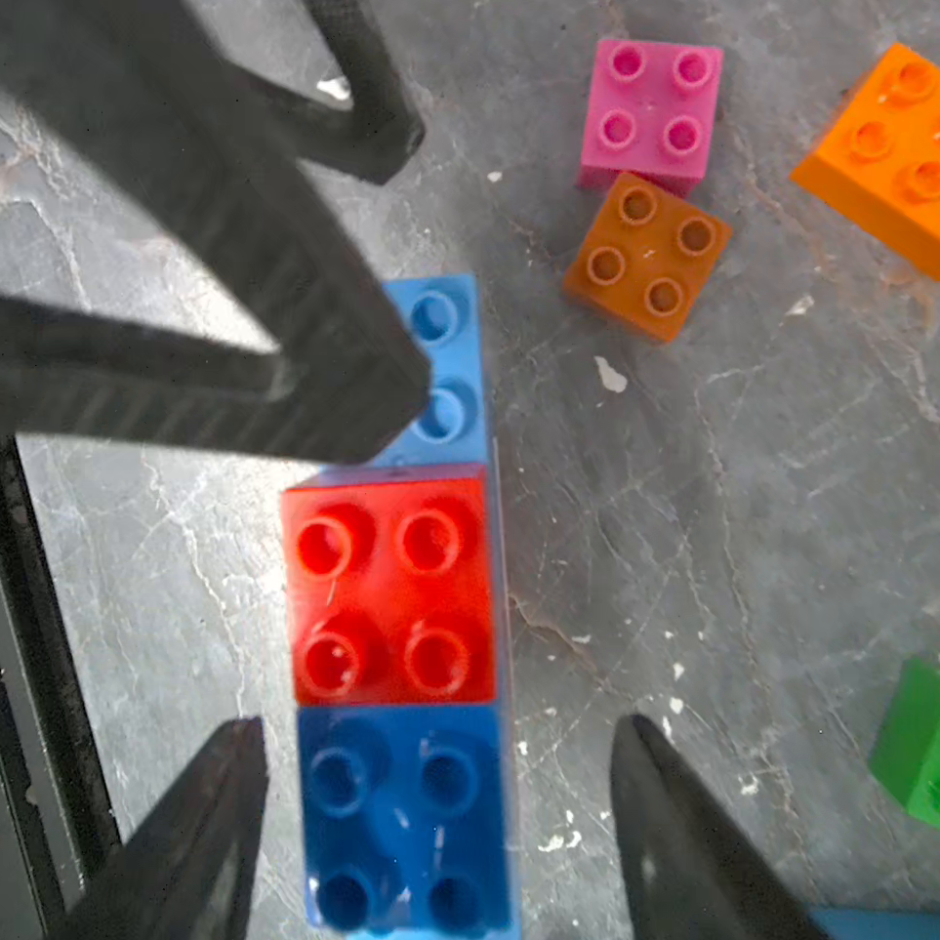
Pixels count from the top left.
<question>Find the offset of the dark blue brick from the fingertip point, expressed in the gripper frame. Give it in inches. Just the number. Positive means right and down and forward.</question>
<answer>(-0.2, 0.1, -0.2)</answer>
